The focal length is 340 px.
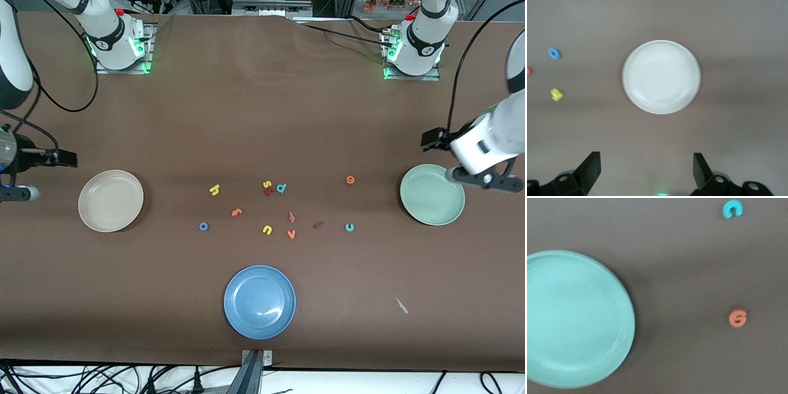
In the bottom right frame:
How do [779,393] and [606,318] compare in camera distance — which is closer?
[606,318]

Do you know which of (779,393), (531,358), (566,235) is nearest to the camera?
(566,235)

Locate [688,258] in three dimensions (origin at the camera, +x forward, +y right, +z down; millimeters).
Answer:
(469, 43, -51)

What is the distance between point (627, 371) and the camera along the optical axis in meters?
0.511

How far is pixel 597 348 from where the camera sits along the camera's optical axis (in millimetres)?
491

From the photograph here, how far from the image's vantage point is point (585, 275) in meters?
0.463

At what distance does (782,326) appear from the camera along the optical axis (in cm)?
50.1

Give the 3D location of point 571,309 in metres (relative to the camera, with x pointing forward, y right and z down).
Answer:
(0.477, -0.120, 0.020)

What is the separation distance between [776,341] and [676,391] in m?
0.174

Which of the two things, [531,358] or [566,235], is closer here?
[566,235]

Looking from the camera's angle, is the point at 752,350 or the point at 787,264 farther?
the point at 752,350

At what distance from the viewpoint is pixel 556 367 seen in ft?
1.620

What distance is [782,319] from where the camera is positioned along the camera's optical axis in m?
0.497

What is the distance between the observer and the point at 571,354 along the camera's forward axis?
49.2 cm

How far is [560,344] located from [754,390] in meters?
0.312

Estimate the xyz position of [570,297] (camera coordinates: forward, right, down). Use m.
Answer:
(0.472, -0.120, 0.003)

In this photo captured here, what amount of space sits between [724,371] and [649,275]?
191 mm

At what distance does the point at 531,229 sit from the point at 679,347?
0.261m

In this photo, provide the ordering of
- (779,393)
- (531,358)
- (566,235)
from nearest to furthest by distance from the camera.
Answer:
(566,235) < (531,358) < (779,393)

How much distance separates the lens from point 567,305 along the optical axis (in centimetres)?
47.5

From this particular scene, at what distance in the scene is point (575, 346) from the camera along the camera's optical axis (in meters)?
0.490

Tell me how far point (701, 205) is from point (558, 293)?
227 millimetres

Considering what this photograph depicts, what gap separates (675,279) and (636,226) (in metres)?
0.090
